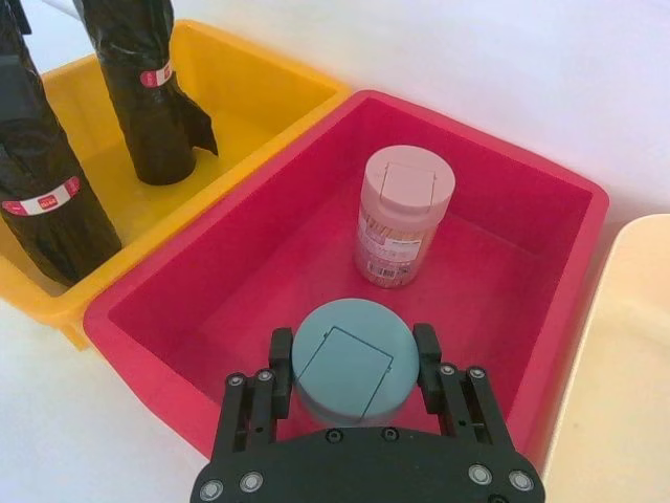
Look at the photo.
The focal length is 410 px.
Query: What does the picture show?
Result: A black gripper holds a container with a blue-grey lid over a red bin with a pink-lidded container in it, beside a yellow bin holding two black rolls and a cream-coloured bin.
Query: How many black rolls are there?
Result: Two black rolls
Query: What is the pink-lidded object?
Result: It is a small pink plastic container with a flip-top lid and a printed label.
Query: Depth reading at pixel (157,438), in millimeters?
Result: 214
Query: Measure how much further back pixel (387,31) is relative to the pink jar seen at (403,220). In millimeters, please.
Result: 66
Query: Could you check which is nearer to the camera, the garbage bag seen at (43,200) or the flapped roll seen at (147,105)?
Result: garbage bag
